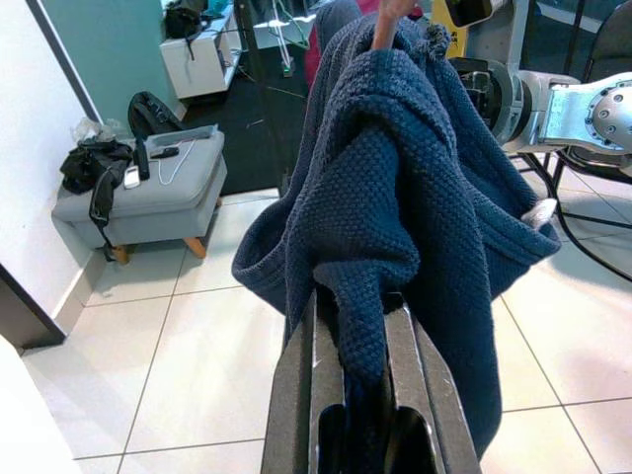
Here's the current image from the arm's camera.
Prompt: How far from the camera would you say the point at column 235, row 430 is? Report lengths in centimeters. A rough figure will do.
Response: 99 centimeters

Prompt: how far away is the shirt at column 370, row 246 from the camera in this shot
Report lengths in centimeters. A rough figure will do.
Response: 8 centimeters

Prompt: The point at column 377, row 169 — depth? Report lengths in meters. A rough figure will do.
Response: 0.08 meters

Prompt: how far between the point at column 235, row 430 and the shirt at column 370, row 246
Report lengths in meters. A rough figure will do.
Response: 1.05 meters

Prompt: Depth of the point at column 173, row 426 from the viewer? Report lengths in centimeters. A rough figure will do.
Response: 101 centimeters

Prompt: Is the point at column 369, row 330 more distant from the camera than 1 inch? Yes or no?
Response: yes

